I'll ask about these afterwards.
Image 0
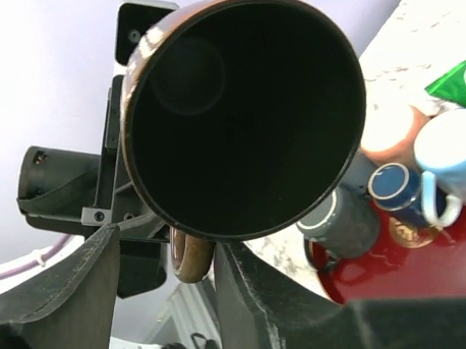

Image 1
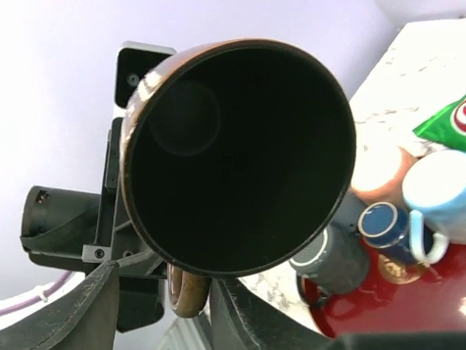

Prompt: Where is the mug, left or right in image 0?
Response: right

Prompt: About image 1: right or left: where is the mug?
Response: right

